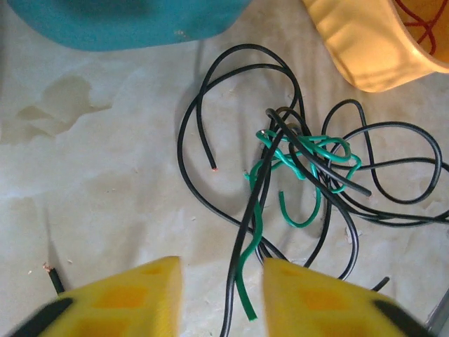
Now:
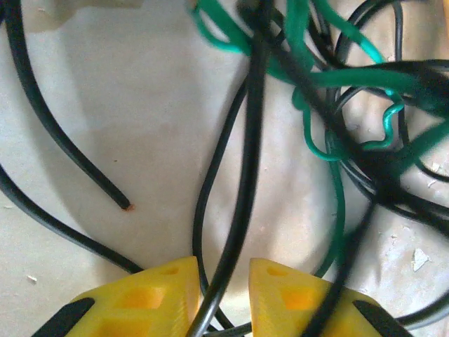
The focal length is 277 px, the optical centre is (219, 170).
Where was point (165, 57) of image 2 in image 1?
[129, 130]
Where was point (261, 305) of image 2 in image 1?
on the gripper
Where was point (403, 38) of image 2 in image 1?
[299, 79]
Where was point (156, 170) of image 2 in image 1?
[131, 194]
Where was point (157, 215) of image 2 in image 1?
[135, 220]
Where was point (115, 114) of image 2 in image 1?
[104, 166]
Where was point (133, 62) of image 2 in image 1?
[111, 137]
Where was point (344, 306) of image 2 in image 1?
on the gripper
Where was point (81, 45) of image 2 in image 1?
[82, 134]
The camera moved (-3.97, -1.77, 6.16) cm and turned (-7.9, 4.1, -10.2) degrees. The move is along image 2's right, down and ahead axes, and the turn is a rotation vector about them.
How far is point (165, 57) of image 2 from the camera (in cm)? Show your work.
In image 1: (129, 130)
Lens distortion: small
With the camera's turn undone = (129, 130) rotated by (7.9, -4.1, 10.2) degrees = (116, 70)
Parallax in x = 116 − 165 = -49 px
Pixels from centre = 116 − 219 = -103 px
Depth = (focal length × move right − pixels from centre × move ahead) ÷ parallax = (277 × (-3.97) − (-103) × 6.16) ÷ (-49) = (-1099.69 − (-634.48)) ÷ (-49) = -465.21 ÷ (-49) = 9.5 cm
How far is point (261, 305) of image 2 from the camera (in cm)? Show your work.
In image 1: it moves with the camera, so can't triangulate
Depth ≈ 7.0 cm
